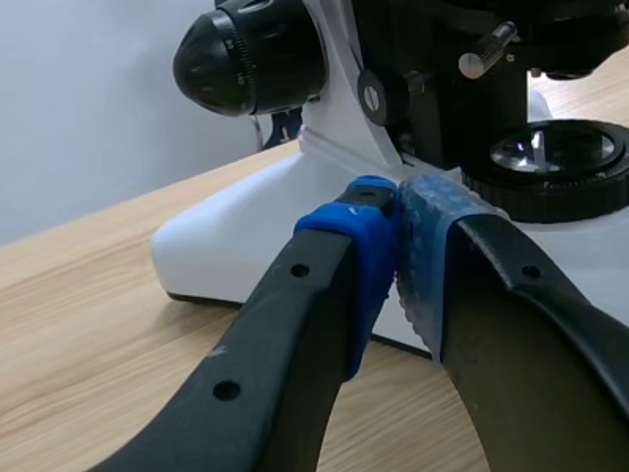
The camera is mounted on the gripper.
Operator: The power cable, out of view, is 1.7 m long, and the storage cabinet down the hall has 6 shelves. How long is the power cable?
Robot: 1.7 m
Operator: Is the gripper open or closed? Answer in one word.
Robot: Closed
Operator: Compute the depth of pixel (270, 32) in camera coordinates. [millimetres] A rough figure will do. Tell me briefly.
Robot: 260 mm, roughly.
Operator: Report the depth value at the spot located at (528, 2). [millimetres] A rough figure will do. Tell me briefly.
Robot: 160 mm or so.
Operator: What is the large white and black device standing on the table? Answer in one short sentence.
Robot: It is a microscope.
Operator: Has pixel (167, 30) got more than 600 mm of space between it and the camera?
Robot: Yes.
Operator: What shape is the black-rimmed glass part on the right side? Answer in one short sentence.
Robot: It is round.
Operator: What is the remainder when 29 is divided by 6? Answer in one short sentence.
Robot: The remainder is 5.
